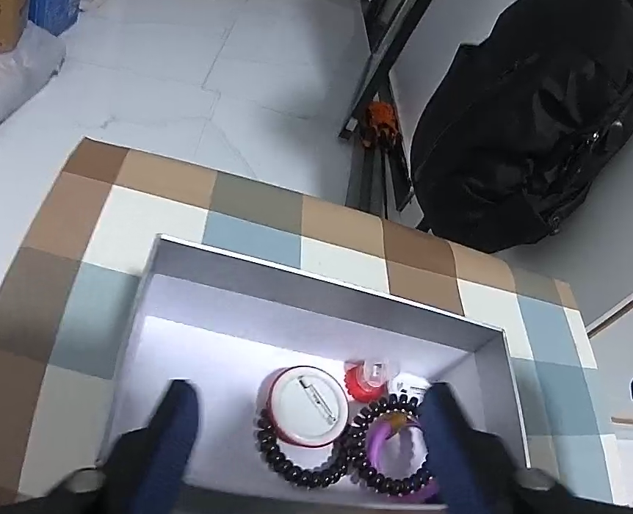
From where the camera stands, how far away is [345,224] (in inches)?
12.70

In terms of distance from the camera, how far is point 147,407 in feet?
0.618

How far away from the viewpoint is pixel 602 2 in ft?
1.178

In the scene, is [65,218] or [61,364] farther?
[65,218]

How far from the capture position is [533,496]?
2.63 inches

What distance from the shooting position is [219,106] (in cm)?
106.5

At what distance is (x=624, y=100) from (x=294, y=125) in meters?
0.865

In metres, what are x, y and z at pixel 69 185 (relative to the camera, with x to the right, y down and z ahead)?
(-0.151, -0.046, 0.246)

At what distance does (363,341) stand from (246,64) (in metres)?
1.203

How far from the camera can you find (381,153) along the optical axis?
1.117m

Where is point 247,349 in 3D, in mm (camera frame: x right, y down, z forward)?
(-36, 48, 228)

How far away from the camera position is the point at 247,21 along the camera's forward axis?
57.09 inches

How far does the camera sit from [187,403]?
0.101 meters

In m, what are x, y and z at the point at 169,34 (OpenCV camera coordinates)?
(-0.442, -0.684, 1.211)

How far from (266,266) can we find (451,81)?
0.546m

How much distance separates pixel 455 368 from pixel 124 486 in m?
0.216

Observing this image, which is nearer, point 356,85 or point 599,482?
point 599,482

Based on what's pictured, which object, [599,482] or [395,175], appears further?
[395,175]

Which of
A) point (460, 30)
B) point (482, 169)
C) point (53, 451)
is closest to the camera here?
point (53, 451)

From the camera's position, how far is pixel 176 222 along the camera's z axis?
263 mm

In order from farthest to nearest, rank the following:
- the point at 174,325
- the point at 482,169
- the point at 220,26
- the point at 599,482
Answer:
the point at 220,26 > the point at 482,169 > the point at 599,482 > the point at 174,325

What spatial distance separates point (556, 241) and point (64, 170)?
0.571m

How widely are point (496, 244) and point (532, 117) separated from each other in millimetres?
174
